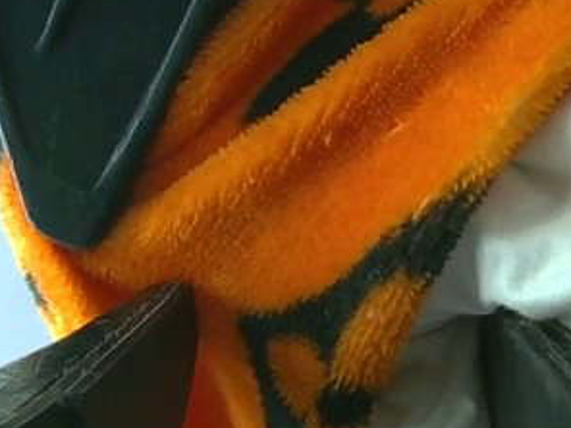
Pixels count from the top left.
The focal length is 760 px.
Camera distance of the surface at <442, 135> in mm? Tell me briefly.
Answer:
Roughly 117 millimeters.
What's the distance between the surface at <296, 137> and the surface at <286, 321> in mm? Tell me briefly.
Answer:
Straight line: 35 millimeters.
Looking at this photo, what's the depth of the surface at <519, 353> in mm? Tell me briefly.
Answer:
106 millimeters, roughly.
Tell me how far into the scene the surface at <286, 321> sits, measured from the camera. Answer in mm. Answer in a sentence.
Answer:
The depth is 139 millimeters.
